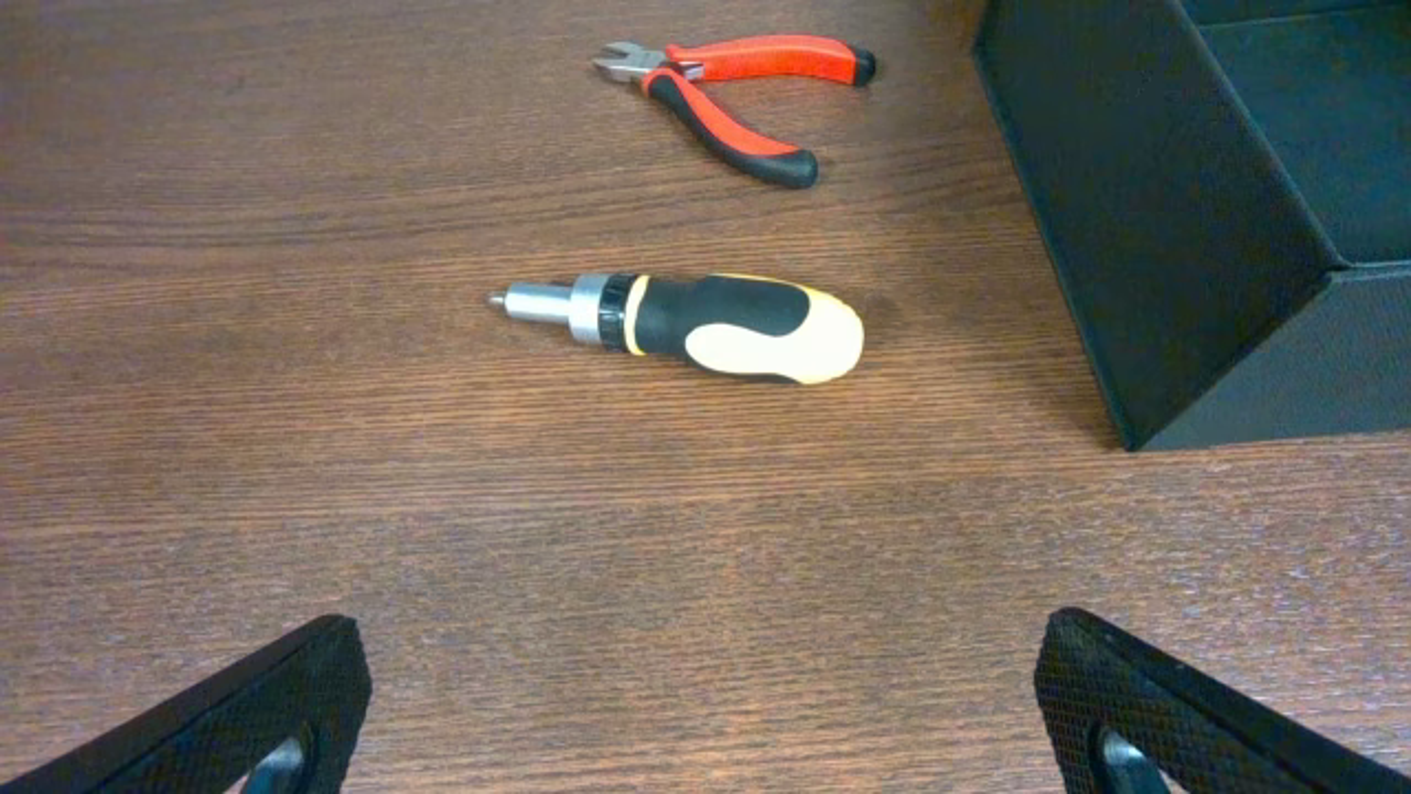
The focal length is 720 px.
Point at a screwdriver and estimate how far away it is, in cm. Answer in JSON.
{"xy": [752, 327], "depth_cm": 19.7}
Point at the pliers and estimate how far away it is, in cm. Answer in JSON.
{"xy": [761, 56], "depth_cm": 28.0}
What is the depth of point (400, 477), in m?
0.21
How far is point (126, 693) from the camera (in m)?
0.19
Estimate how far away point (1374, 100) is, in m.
0.26
